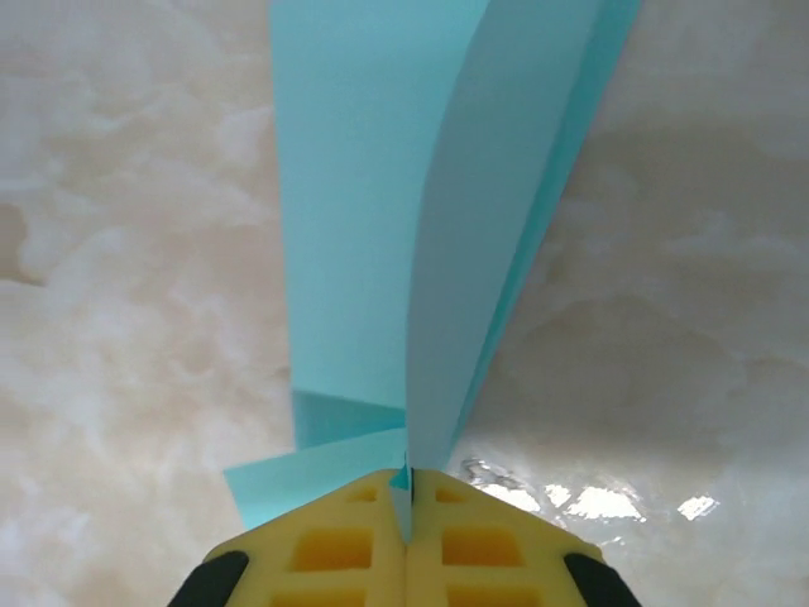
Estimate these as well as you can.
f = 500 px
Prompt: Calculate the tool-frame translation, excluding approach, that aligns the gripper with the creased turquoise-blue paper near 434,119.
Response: right: 0.006 m, then up: 0.062 m

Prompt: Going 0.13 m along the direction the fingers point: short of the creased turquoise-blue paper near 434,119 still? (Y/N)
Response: N

